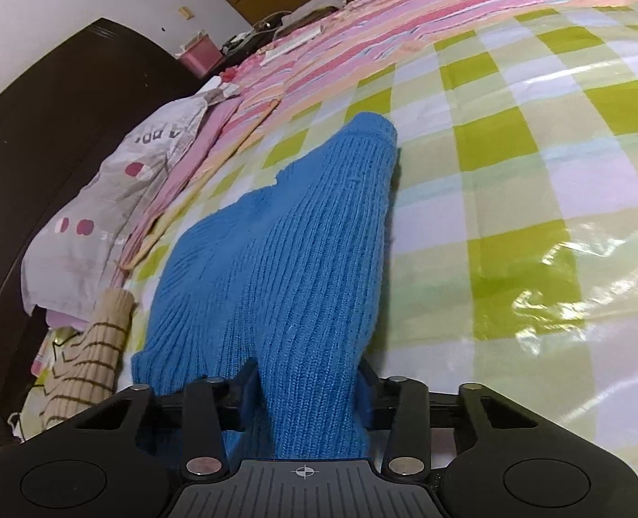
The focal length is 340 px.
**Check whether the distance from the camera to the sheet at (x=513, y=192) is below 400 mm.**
Yes

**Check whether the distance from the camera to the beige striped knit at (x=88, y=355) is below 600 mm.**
Yes

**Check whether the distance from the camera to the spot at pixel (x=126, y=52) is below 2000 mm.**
Yes

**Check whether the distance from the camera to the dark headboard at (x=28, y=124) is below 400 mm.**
No

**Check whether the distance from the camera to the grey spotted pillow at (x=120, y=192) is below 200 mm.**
No

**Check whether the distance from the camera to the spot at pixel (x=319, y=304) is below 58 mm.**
No

